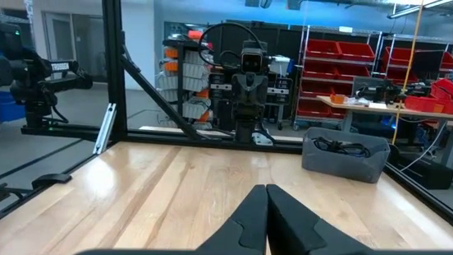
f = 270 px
Checking: how far is the grey bin at (360, 169) from my camera right now? Answer in cm. Answer: 58.5
Whats the length of the grey bin at (360, 169)
Answer in cm. Answer: 17.6
